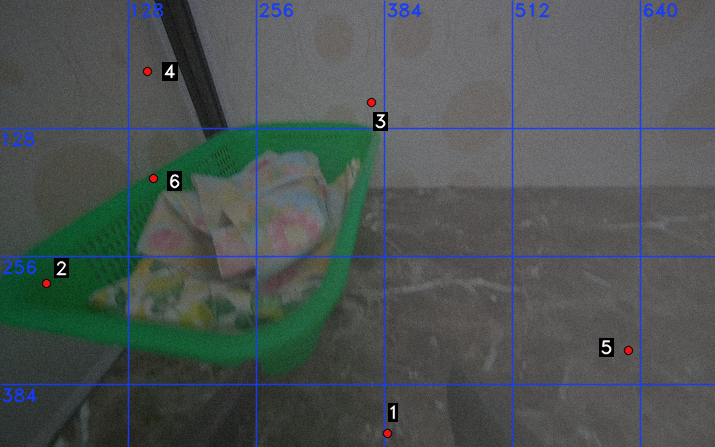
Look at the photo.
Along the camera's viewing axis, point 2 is eight inches out.
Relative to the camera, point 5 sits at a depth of nine inches.
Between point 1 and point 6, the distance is fourteen inches.
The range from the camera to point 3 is seventeen inches.
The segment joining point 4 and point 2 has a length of eleven inches.
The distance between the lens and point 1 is seven inches.
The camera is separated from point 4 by thirteen inches.
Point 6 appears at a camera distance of twelve inches.
